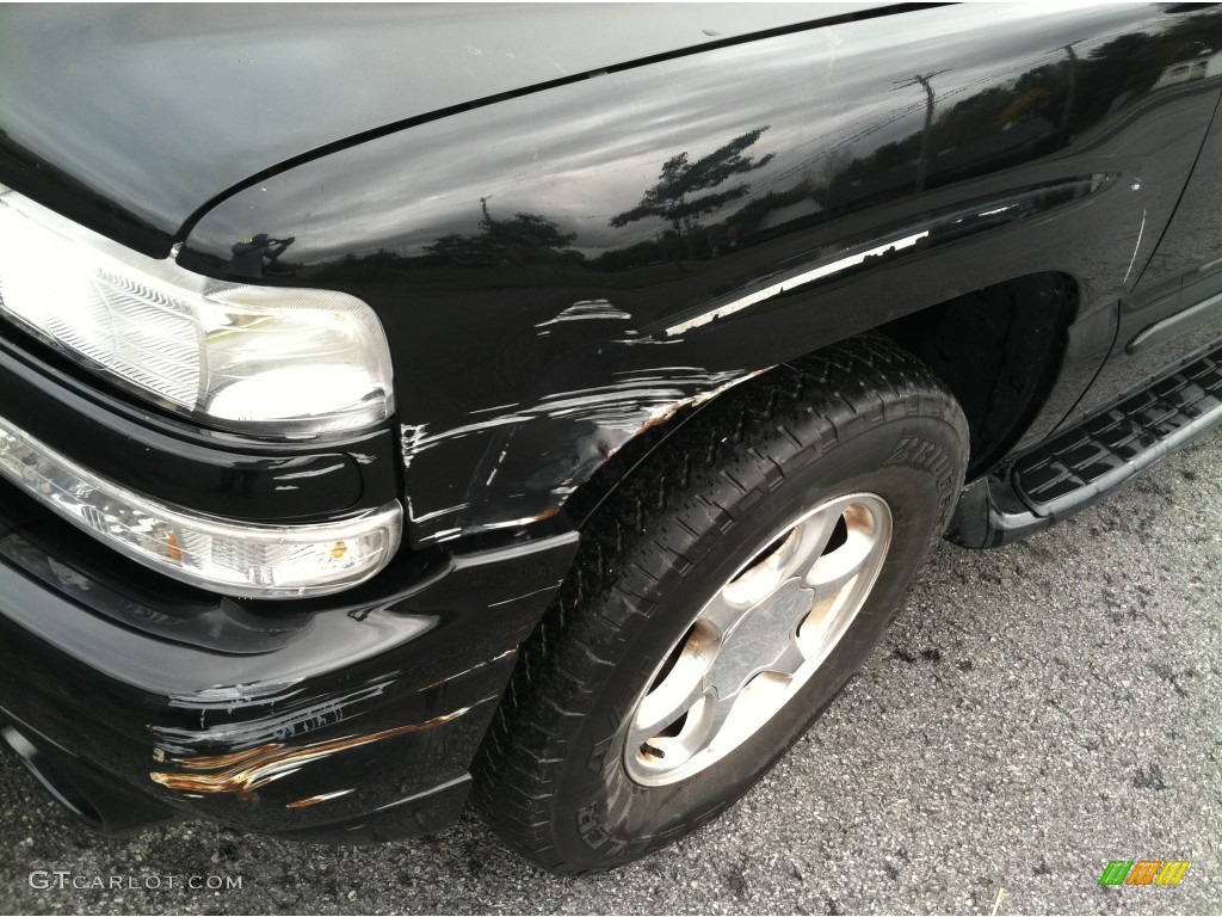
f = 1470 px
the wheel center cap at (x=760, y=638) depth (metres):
1.93
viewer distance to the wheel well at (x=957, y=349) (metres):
2.12
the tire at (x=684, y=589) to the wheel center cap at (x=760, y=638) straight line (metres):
0.28
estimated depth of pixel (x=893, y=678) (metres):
2.32
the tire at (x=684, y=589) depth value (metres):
1.69
